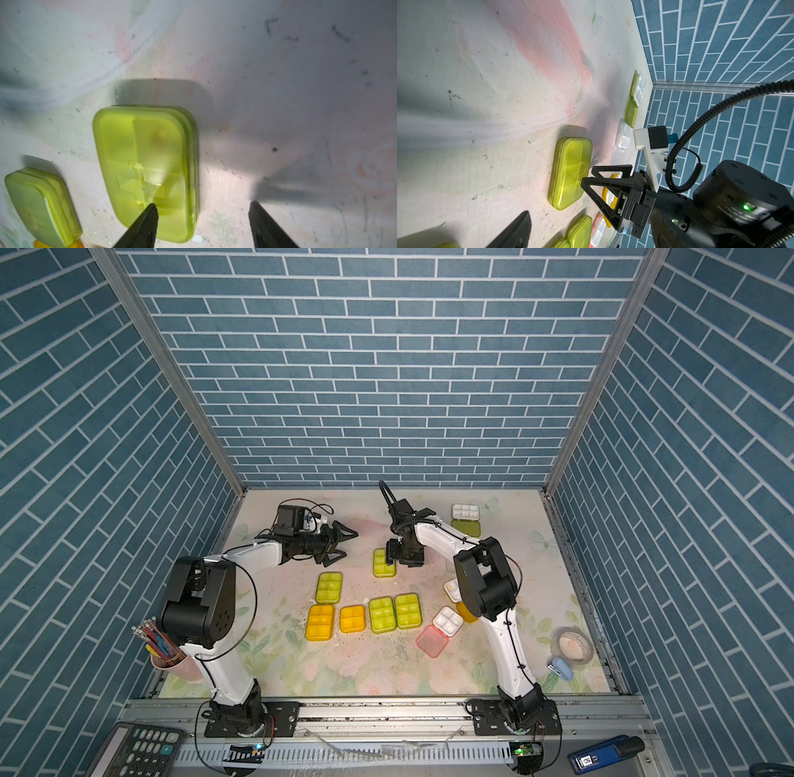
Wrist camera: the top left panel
distance gripper fingertips→the closed lime pillbox seen at 146,172? I need it in cm. Around 4 cm, I'd say.
